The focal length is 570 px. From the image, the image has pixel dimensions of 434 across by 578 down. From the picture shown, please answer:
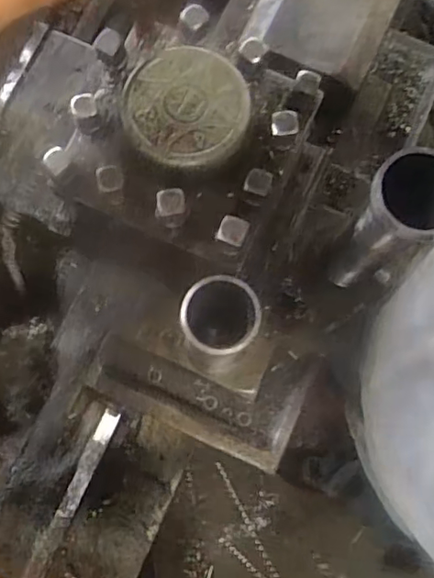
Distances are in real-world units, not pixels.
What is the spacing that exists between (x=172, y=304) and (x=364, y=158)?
9.82 inches

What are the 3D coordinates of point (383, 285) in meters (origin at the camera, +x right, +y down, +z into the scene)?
(0.157, -0.003, 0.543)

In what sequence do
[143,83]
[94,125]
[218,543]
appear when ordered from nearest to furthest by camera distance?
1. [143,83]
2. [94,125]
3. [218,543]

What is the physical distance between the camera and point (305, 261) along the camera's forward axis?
553 mm

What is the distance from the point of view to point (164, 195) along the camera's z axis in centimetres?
34.9

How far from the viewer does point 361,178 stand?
1.938 feet

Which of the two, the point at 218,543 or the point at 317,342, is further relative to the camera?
the point at 218,543

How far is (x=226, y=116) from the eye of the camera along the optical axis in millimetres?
364

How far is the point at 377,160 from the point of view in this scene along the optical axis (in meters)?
0.59

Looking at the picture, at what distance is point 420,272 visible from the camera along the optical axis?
0.37 m

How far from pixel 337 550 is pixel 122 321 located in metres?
1.03

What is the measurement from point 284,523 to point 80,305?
0.95 meters

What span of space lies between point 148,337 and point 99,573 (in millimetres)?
262

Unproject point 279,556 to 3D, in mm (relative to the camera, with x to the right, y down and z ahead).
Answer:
(143, 613, 1312)

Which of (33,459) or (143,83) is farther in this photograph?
(33,459)

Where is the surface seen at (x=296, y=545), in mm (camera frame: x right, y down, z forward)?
(183, 590, 1317)

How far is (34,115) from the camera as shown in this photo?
1.791 ft

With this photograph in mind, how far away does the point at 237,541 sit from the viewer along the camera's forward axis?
130.7 centimetres

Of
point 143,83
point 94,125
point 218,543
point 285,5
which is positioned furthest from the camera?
point 218,543

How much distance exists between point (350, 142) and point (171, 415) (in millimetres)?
331

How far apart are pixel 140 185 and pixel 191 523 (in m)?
1.12

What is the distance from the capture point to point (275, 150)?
39.2 cm

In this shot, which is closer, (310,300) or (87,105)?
(87,105)
